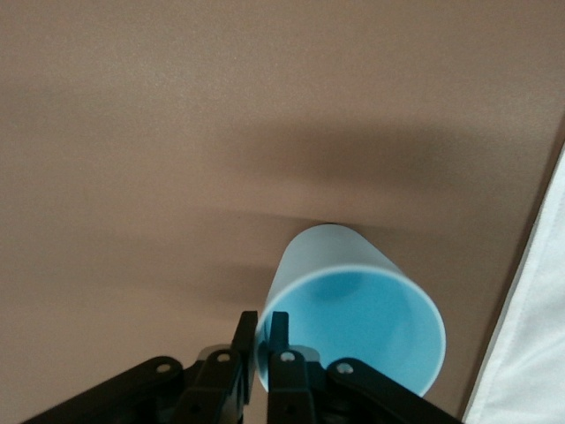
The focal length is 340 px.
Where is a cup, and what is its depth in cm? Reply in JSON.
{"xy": [351, 305], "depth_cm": 21.7}
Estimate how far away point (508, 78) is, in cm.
18.2
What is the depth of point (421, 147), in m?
0.194
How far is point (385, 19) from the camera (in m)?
0.177
